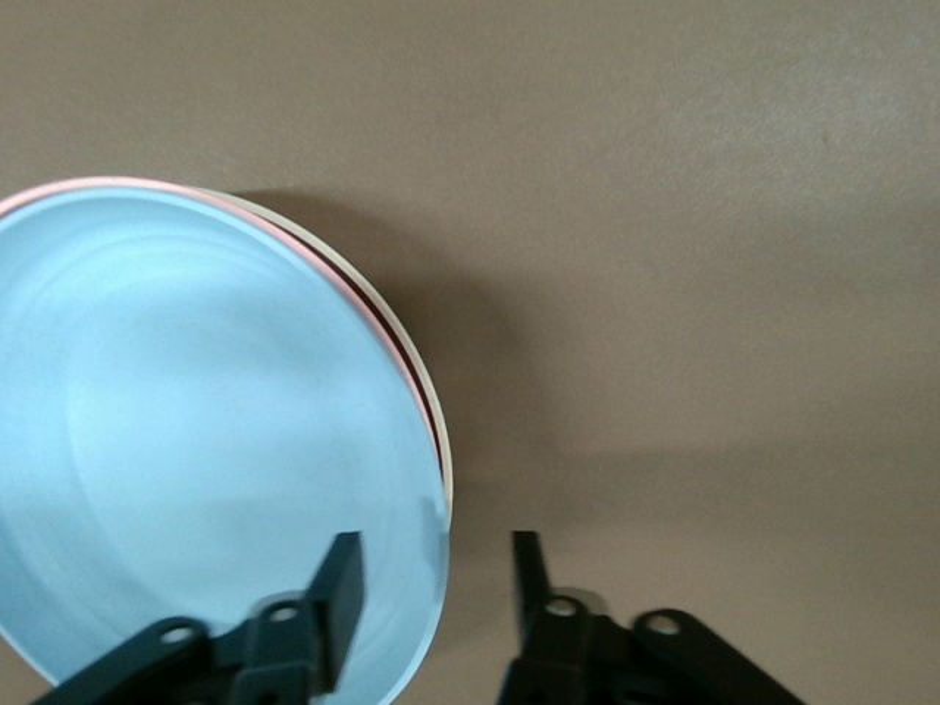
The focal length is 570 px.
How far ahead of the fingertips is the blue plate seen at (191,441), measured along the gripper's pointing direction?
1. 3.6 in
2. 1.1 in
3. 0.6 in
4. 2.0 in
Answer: 4
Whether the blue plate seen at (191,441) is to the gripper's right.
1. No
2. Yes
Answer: 1
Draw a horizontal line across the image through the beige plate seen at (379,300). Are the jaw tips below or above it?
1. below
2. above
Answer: 1
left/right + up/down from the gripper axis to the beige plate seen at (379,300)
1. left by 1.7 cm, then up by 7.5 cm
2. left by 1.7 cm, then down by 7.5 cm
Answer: 1
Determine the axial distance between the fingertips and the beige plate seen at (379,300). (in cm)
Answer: 1.6 cm
